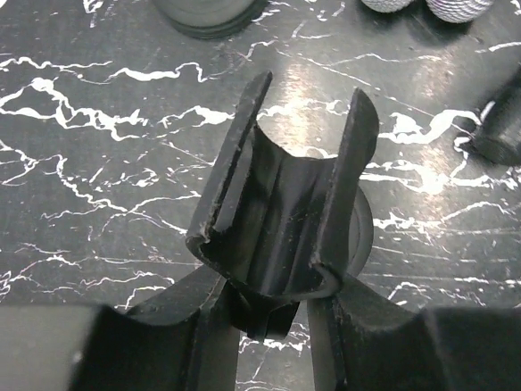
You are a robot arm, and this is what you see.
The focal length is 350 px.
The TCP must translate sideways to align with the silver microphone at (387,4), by 79 millimeters to the right.
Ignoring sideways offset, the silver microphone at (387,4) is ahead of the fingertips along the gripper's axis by 184 millimeters.
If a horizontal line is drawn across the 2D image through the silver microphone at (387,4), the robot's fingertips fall below it.
